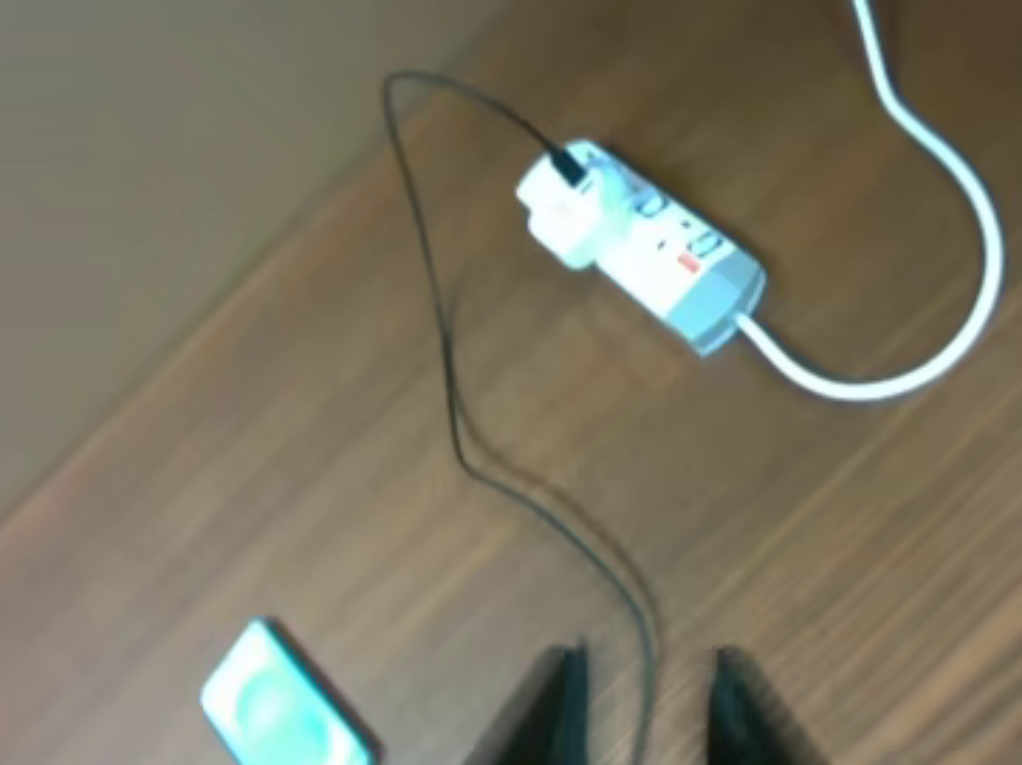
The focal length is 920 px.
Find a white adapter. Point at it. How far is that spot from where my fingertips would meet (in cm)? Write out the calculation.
Where the fingertips would meet: at (644, 689), depth ≈ 9.5 cm
White adapter: at (608, 224), depth ≈ 59.1 cm
Ahead = object depth - fingertip depth = 59.1 - 9.5 = 49.6 cm
Right of the fingertips ≈ -2.4 cm
Down from the fingertips ≈ -11.8 cm
Straight-line distance = √(ahead² + right² + down²) = √(49.6² + (-2.4)² + (-11.8)²) = 51.0 cm
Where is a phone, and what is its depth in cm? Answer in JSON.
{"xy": [280, 721], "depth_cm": 57.7}
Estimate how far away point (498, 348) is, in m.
0.640
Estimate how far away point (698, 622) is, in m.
0.500
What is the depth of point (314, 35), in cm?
71.0
